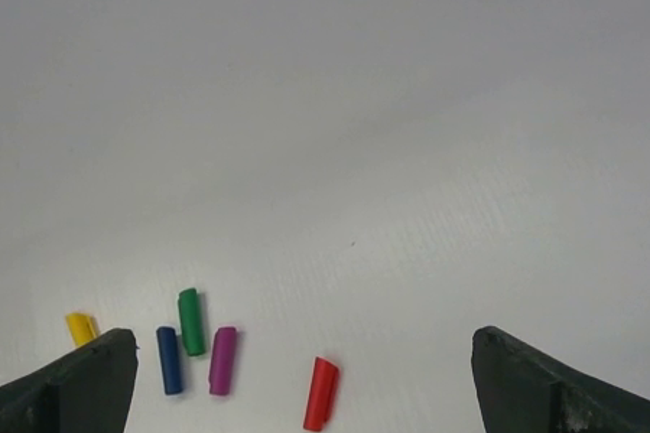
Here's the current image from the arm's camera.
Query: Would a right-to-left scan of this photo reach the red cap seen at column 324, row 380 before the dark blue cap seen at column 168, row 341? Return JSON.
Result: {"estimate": "yes"}
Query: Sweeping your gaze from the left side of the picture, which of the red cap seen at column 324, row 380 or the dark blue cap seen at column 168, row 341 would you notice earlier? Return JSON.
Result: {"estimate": "the dark blue cap"}
